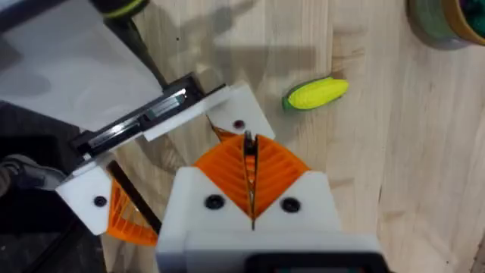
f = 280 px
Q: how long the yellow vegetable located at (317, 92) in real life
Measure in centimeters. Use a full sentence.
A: Taking its longest dimension, the yellow vegetable located at (317, 92) measures about 9.2 centimeters.
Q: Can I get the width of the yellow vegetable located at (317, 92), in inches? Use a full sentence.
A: Side to side, the width of the yellow vegetable located at (317, 92) is about 1.4 inches.
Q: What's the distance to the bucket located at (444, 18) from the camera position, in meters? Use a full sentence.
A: The camera sees the bucket located at (444, 18) at a depth of 0.306 meters.
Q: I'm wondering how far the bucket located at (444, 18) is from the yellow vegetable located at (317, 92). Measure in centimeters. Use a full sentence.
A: The segment joining the yellow vegetable located at (317, 92) and the bucket located at (444, 18) has a length of 15.7 centimeters.
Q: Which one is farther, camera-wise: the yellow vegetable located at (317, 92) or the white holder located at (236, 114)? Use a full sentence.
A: Ranking the yellow vegetable located at (317, 92) and the white holder located at (236, 114) by depth, the farther comes out as the yellow vegetable.
